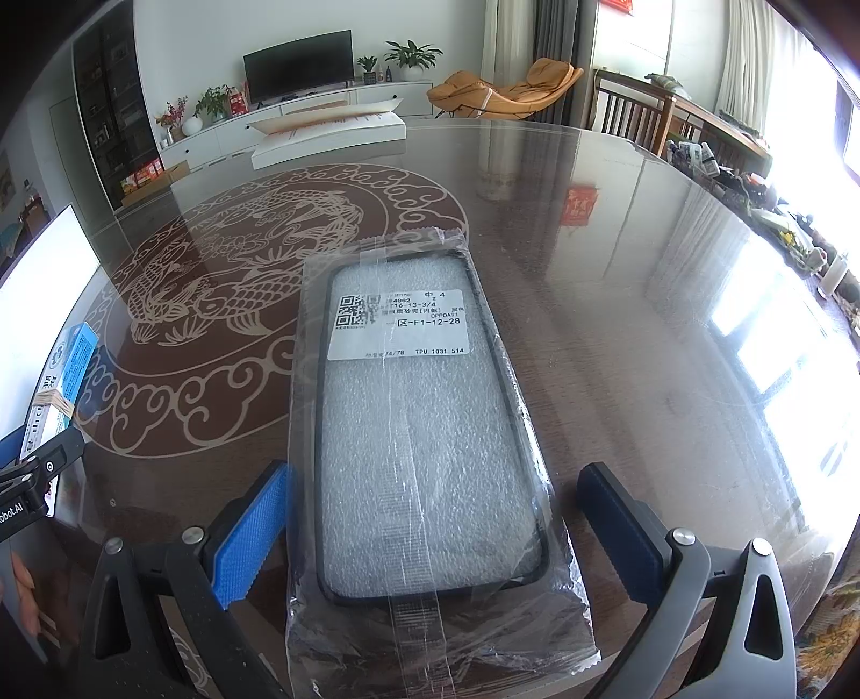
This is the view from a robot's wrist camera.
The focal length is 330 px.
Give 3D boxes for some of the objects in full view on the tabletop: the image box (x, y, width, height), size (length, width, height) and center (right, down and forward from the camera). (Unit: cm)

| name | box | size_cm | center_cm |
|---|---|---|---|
| packaged black phone case | [286, 230, 313, 467] | [21.1, 9.3, 2.0] | [-1.2, 2.2, 12.2] |

